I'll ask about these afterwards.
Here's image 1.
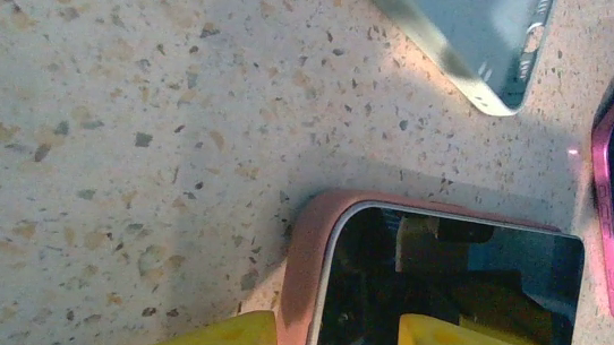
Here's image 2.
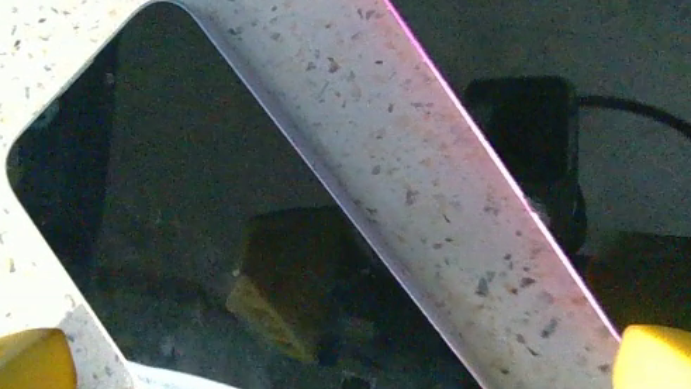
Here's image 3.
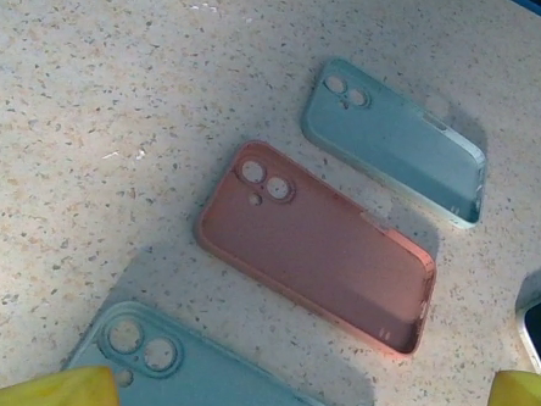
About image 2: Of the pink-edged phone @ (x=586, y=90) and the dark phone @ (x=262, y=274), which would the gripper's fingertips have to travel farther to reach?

the pink-edged phone

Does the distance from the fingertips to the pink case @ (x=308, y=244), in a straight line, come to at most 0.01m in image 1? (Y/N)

N

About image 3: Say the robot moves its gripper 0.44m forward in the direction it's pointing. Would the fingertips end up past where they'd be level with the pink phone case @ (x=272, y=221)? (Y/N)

Y

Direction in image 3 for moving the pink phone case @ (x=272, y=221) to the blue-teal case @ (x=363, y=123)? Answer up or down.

up

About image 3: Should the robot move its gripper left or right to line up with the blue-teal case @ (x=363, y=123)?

right

